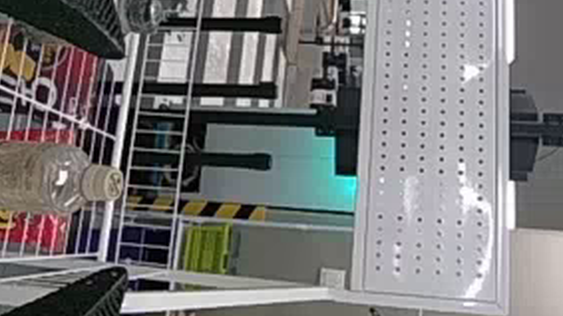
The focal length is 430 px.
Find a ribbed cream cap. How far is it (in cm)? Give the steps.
Position in the image: (102, 181)
Opposite edges: (102, 165), (102, 199)
Apparent span = 199 − 165 = 34 px
Real span ≈ 2.9 cm
Depth = focal length × real span ÷ apparent span = 430 × 2.9 ÷ 34 = 36.7 cm
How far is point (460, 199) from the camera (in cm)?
55.0
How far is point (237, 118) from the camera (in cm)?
158.5
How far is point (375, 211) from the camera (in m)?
0.559
